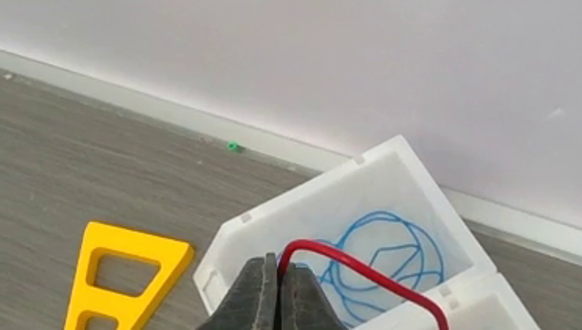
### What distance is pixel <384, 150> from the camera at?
In this image, the depth of pixel <384, 150> is roughly 47.2 cm.

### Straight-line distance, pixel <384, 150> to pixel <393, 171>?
The real-world distance between pixel <384, 150> and pixel <393, 171> is approximately 1.8 cm.

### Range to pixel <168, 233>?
Pixel <168, 233> appears at a camera distance of 56.6 cm.

